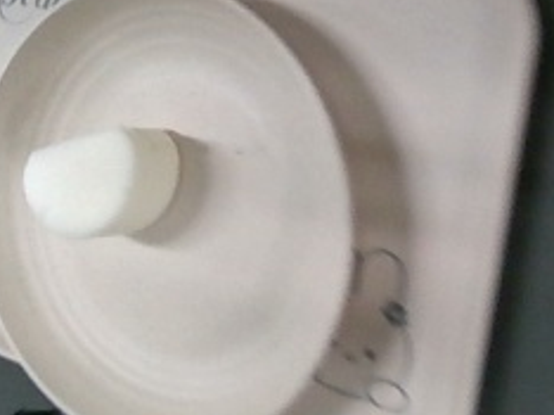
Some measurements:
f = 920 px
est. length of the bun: 2.5 inches
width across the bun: 1.7 inches
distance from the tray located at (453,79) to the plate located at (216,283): 5.5 inches
